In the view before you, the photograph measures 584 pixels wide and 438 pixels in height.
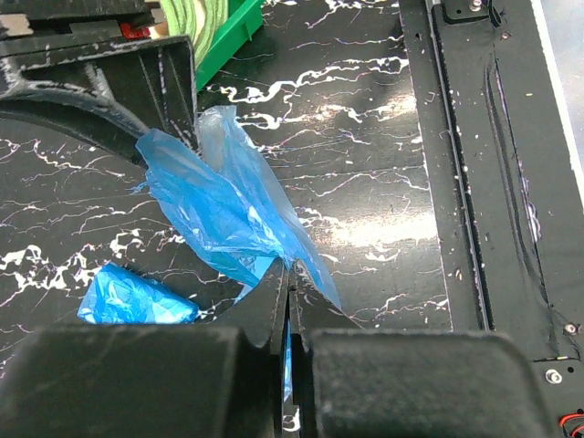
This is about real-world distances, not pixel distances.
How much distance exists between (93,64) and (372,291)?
338mm

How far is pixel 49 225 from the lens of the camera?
1.480 feet

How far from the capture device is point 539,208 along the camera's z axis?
1.314ft

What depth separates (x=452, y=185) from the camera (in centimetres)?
42.4

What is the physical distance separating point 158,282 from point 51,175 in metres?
0.209

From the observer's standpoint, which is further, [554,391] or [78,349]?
[554,391]

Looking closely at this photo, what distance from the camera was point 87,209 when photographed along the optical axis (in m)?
0.451

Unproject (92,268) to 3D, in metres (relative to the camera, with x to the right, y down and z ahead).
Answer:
(-0.248, 0.057, 0.436)

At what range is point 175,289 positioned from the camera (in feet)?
1.388

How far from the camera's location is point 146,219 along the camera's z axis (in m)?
0.442

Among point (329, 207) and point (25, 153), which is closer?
point (329, 207)

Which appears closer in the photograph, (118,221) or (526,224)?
(526,224)

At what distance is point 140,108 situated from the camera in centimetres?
19.4

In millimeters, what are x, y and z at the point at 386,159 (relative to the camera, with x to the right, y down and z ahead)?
(113, -76, 430)

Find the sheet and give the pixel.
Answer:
[214, 201]

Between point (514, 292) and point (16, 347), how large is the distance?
23.09 inches

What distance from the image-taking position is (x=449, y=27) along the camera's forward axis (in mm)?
451

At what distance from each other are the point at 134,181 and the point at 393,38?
1.250 feet
